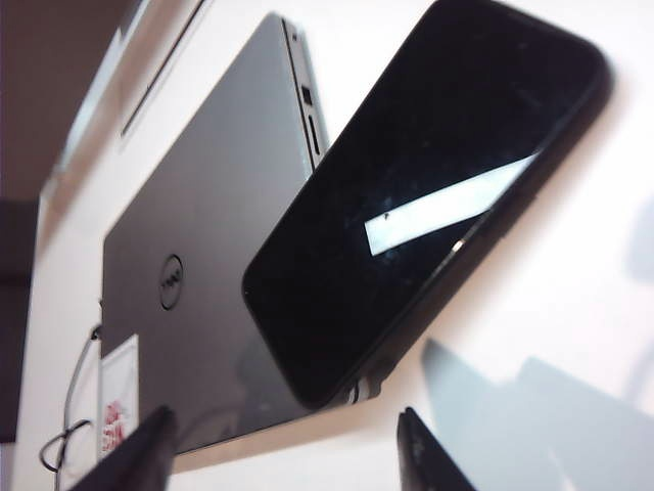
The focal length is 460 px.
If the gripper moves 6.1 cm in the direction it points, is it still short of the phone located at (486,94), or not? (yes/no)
Yes.

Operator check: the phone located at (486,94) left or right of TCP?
Right.

